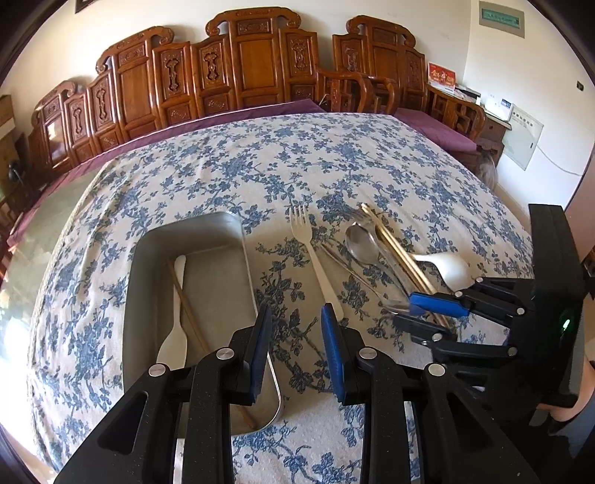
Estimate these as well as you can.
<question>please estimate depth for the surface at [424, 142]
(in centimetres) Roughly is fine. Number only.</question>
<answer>52</answer>
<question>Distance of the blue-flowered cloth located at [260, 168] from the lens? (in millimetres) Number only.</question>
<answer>390</answer>
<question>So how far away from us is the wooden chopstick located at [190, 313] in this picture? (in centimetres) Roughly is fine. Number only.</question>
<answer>21</answer>
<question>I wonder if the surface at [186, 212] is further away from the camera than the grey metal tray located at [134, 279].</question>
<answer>Yep</answer>
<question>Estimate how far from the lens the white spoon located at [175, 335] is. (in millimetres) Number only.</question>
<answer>189</answer>
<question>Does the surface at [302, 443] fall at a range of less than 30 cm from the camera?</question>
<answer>Yep</answer>
